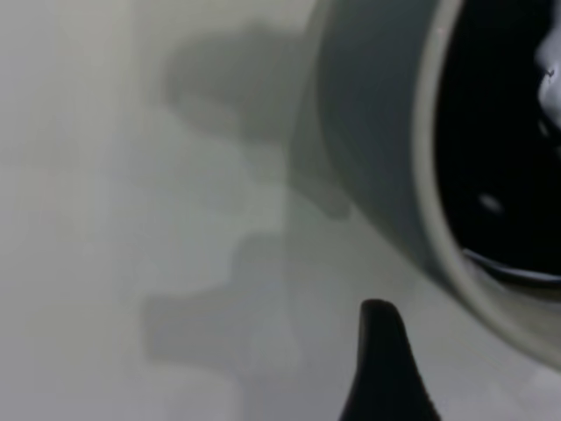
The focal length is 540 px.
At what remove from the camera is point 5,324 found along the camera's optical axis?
17.1 cm

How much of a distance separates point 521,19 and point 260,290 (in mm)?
109

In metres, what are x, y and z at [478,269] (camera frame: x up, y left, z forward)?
(-0.017, -0.061, 0.173)

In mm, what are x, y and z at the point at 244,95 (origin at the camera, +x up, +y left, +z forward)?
(35, 12, 152)

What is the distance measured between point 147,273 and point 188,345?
0.089ft

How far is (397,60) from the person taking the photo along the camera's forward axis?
154mm

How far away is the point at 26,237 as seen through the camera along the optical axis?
16.4cm

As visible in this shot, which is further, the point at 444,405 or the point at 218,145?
the point at 444,405

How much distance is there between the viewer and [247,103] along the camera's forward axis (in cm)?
15.3

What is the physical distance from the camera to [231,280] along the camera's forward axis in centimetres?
16.8

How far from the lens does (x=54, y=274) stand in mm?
167

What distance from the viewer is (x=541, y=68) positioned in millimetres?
156

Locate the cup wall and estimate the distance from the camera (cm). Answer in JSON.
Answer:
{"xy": [368, 158], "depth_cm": 16.1}

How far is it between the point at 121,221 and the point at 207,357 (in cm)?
5.2

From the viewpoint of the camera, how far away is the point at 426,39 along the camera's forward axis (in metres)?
0.152

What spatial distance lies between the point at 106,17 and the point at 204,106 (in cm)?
3.5

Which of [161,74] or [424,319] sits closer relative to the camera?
[161,74]

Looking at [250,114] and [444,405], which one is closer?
[250,114]
